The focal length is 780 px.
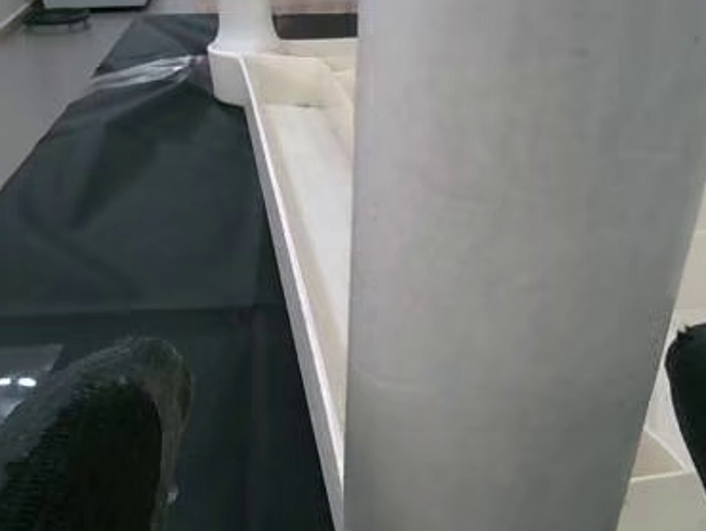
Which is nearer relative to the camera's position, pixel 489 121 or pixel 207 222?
pixel 489 121

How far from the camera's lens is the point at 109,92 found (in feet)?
1.805

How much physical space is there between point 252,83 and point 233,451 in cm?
32.3

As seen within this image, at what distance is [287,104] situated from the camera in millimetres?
508

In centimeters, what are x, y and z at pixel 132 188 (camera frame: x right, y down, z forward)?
(-11.5, -4.1, 41.4)

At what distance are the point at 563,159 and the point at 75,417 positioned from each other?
53mm

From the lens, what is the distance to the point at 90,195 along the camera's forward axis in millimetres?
407

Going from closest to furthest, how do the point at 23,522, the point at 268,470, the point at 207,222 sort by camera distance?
the point at 23,522, the point at 268,470, the point at 207,222

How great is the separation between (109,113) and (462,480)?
1.562 feet

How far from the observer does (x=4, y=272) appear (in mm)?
339

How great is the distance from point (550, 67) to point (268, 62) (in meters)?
0.454

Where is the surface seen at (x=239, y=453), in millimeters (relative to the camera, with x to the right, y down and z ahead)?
(-34, 56, 232)

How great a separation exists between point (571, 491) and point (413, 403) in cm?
2.2

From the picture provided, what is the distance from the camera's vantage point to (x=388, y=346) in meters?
0.085

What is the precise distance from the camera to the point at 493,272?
0.246ft

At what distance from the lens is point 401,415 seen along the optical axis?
87mm

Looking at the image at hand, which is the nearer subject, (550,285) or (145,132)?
(550,285)

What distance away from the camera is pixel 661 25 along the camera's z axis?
6.8 centimetres

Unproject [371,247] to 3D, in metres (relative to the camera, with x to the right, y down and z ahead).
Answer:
(0.002, -0.002, 0.083)

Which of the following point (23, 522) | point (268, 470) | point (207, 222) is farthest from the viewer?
point (207, 222)

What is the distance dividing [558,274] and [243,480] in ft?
0.547

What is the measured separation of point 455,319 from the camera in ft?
0.257

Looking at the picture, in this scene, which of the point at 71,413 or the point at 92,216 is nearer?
the point at 71,413
